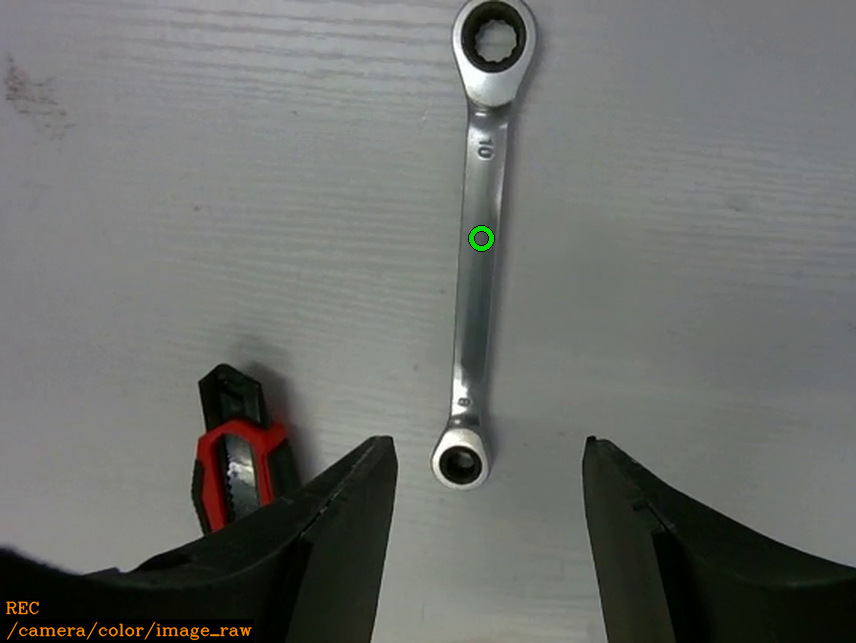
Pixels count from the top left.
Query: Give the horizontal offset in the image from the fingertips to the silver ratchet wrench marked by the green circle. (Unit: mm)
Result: Left 2 mm.
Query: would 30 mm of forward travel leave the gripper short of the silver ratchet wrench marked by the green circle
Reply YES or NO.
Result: YES.
